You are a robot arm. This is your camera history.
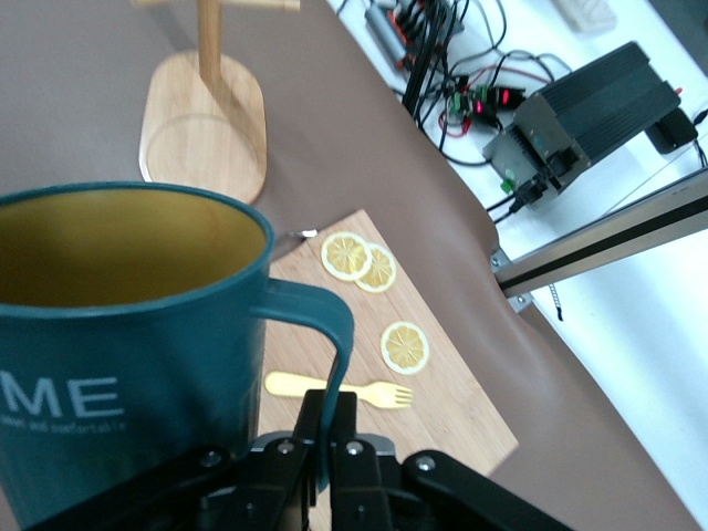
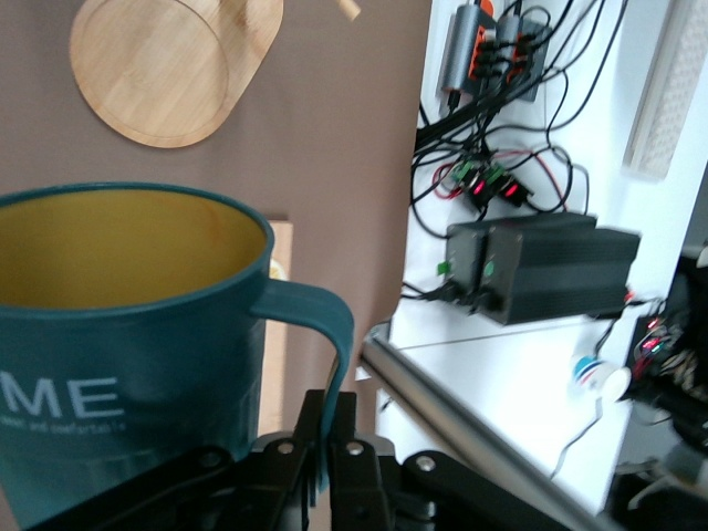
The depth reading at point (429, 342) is 64.6 cm.
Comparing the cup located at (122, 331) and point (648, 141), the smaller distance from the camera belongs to the cup located at (122, 331).
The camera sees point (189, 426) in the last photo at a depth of 10.9 cm.
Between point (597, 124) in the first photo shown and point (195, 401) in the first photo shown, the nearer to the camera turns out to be point (195, 401) in the first photo shown.
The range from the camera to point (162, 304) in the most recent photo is 9.0 cm.
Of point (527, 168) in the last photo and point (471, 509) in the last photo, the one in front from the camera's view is point (471, 509) in the last photo.
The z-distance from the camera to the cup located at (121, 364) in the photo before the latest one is 8.8 cm.
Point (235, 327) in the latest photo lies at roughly 10.7 cm from the camera.
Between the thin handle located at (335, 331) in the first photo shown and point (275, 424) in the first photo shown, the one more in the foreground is the thin handle located at (335, 331) in the first photo shown.
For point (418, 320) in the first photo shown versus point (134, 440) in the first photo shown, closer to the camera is point (134, 440) in the first photo shown.
